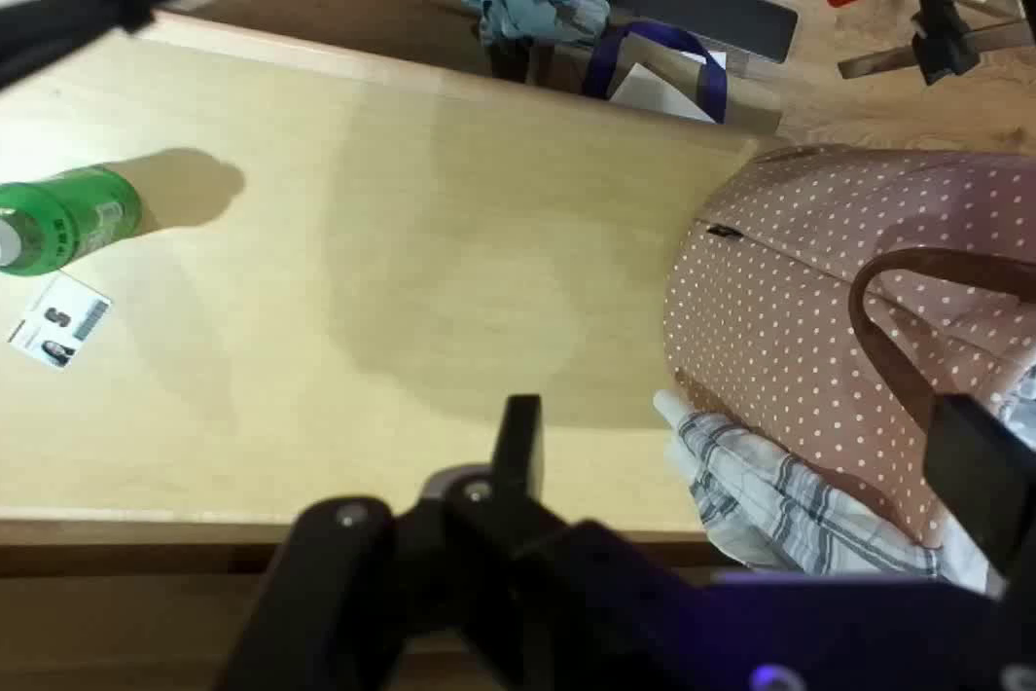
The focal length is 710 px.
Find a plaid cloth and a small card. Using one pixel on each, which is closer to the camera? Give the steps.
Plaid cloth: pixel (784, 524), depth ≈ 53.2 cm
Small card: pixel (67, 309), depth ≈ 66.7 cm
Compare the depths: 53.2 < 66.7
Answer: plaid cloth
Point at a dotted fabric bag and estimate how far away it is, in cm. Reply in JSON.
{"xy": [819, 207], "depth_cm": 60.0}
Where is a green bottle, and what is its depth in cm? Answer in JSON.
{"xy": [50, 220], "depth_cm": 50.4}
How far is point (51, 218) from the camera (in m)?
0.505
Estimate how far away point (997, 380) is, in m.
0.384
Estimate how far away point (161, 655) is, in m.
0.977
